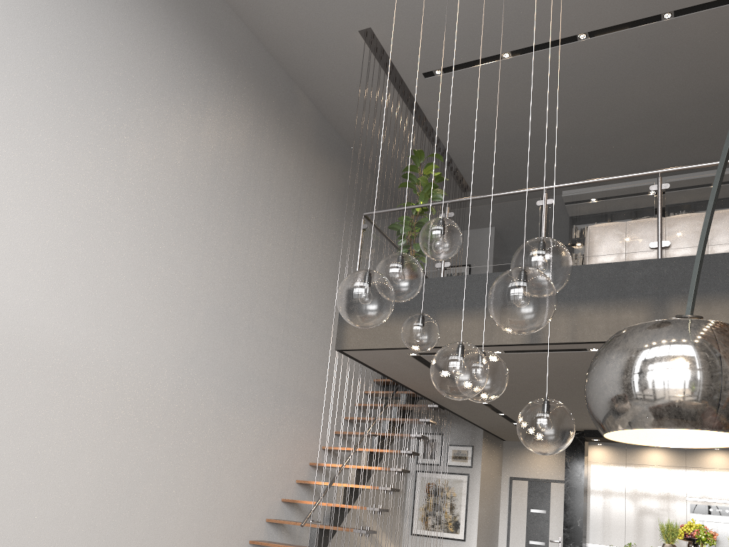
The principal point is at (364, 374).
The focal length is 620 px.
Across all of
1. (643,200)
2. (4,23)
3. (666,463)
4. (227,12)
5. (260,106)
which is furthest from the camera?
(666,463)

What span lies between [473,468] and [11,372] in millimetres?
6776

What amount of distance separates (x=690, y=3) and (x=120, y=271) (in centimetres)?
544

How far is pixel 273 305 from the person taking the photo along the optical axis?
668 cm

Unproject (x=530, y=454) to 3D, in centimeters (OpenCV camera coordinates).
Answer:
(274, 130, 1026)

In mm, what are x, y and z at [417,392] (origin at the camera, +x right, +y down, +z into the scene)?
(601, 202, 7066)

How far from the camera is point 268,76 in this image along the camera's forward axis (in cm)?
664

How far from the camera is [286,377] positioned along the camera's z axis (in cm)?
689

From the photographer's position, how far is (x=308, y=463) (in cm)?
728

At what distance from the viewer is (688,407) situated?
1006 mm

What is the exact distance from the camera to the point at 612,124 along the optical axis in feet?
23.9

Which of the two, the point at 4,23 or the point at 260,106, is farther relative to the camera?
the point at 260,106

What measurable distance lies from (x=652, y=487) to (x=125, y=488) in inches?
265

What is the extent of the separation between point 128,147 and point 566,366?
399 cm

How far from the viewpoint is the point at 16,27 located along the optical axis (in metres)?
4.14

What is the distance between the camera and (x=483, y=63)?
6522 mm

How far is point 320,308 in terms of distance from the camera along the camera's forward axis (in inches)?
297

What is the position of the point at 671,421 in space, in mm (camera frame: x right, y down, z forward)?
(504, 76, 1023)

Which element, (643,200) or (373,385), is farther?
(373,385)

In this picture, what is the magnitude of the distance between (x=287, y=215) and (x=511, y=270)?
5169 mm

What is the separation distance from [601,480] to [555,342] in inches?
188

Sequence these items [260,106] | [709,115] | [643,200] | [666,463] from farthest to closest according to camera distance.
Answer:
[666,463] > [709,115] > [260,106] > [643,200]

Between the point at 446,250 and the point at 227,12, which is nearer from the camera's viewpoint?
the point at 446,250
